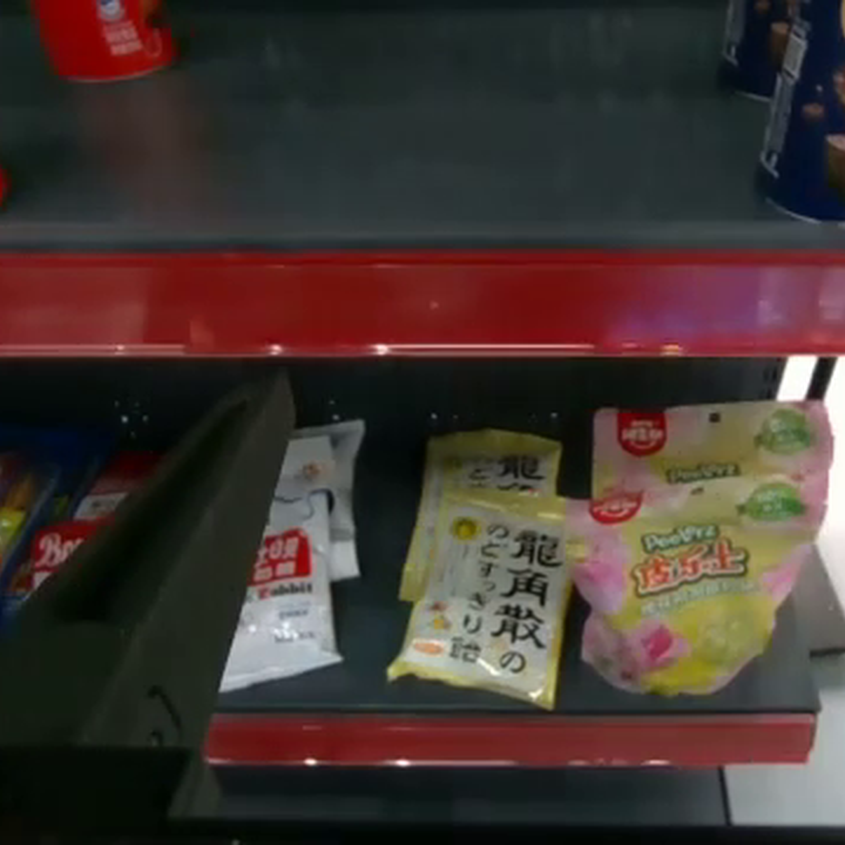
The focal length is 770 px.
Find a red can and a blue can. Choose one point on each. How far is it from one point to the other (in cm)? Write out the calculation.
Red can: at (109, 38), depth ~ 40.7 cm
Blue can: at (754, 55), depth ~ 37.5 cm
Gap in the image plane ~ 33.5 cm
Depth gap = 40.7 - 37.5 = 3.2 cm
Straight-line distance = sqrt(gap in the image plane**2 + depth gap**2) = sqrt(33.5**2 + 3.2**2) = 33.7 cm
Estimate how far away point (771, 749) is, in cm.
61.1
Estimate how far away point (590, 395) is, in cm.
75.6
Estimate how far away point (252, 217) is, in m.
0.304
